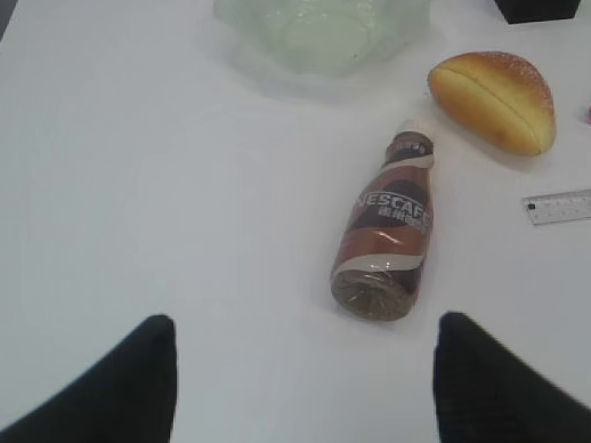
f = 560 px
Along the camera's viewing axis, the spot at pixel (211, 324) is 39 cm out.
The actual distance between the spot at pixel (71, 125) and the spot at pixel (436, 306) is close to 36 cm.
The image puts the spot at pixel (453, 214) at a depth of 44 cm.
Relative to the camera, the spot at pixel (171, 306) sits at a depth of 40 cm.
The distance of the spot at pixel (171, 306) from the spot at pixel (73, 111) is about 24 cm.
Between the spot at pixel (436, 306) and the spot at pixel (73, 111), the one that lies farther from the camera is the spot at pixel (73, 111).
From the camera's viewpoint, the farther of the spot at pixel (587, 235) and the spot at pixel (71, 125) is the spot at pixel (71, 125).
